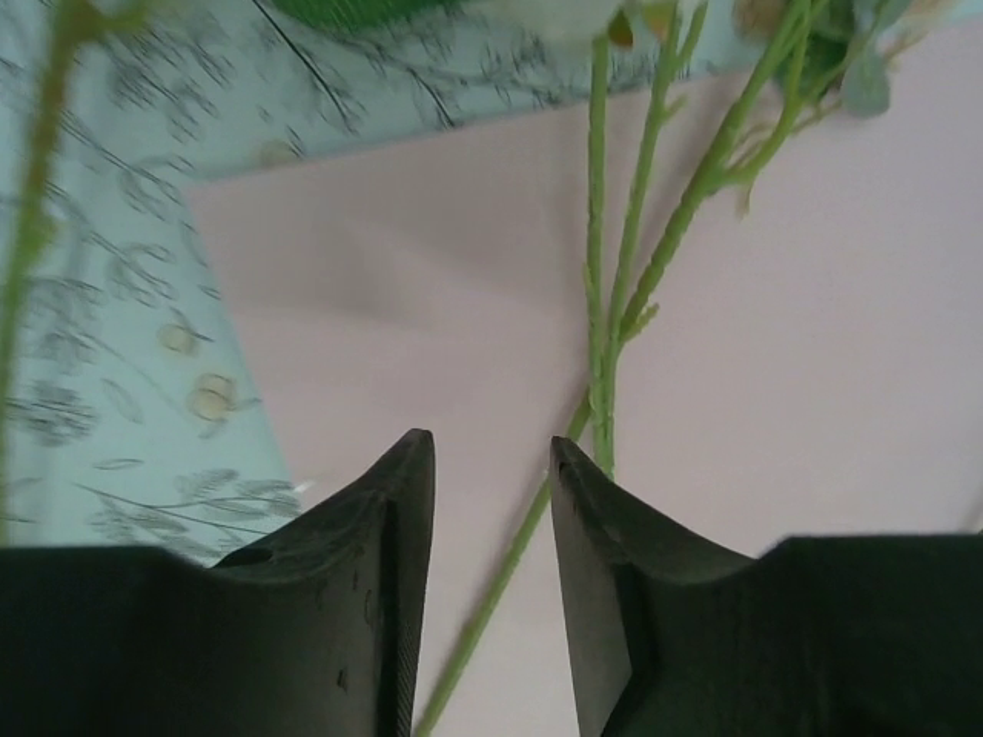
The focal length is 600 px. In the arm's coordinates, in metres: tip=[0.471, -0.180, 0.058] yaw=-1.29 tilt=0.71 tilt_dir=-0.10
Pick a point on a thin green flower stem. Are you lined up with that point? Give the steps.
Thin green flower stem: pixel (599, 65)
Spot straight below the gripper: (454, 404)
Offset right in the image ≈ 0.042 m
Offset up in the image ≈ 0.098 m
Image right, in the arm's axes = (cos(yaw), sin(yaw)) = (cos(-1.29), sin(-1.29)) = (0.277, -0.961)
Image up, in the arm's axes = (-sin(yaw), cos(yaw)) = (0.961, 0.277)
Move = offset right × image right + offset up × image up = 0.042 × (0.277, -0.961) + 0.098 × (0.961, 0.277) = (0.106, -0.013) m
New position = tip + move = (0.471, -0.180) + (0.106, -0.013) = (0.577, -0.193) m
Distance to move = √(0.106² + (-0.013)²) = 0.107 m
Lined up (within 0.02 m)? 0.107 ≥ 0.02, so no
